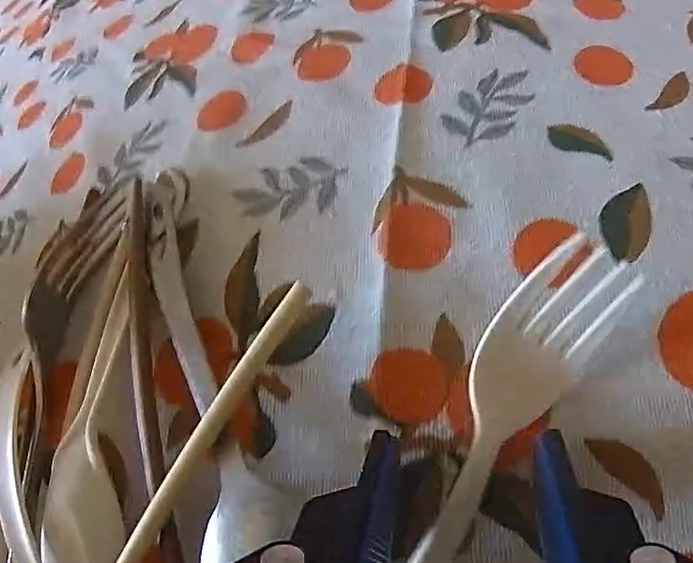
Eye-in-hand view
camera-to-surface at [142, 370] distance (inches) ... 6.2
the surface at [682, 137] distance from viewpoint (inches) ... 5.9
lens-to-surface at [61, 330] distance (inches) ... 7.3
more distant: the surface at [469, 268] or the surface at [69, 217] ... surface at [69, 217]
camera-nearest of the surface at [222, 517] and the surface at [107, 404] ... surface at [222, 517]
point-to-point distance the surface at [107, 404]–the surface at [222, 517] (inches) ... 1.9
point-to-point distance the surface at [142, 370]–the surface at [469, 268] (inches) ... 3.8
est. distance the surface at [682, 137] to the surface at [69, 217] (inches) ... 8.8
